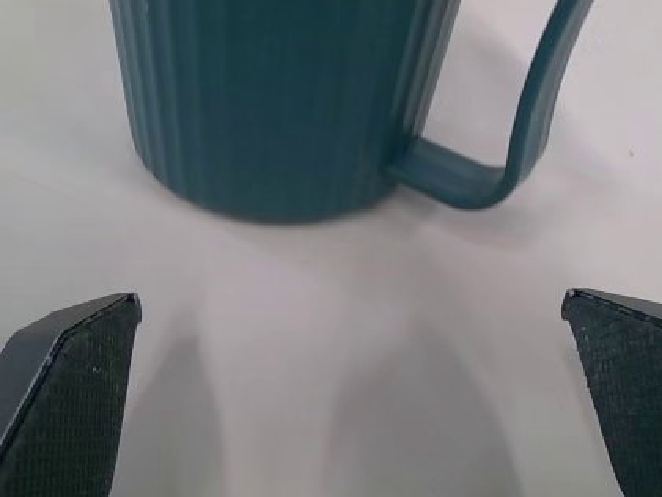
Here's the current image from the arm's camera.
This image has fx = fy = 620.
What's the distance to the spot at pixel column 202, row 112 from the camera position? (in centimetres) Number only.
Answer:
12.8
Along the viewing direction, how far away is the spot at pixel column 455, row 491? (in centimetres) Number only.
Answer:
11.0
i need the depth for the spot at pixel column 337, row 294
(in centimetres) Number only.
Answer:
13.7
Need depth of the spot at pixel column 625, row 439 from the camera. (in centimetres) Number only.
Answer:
8.5
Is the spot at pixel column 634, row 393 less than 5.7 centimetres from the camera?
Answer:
no
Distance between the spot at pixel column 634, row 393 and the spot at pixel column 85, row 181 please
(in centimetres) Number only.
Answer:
12.9
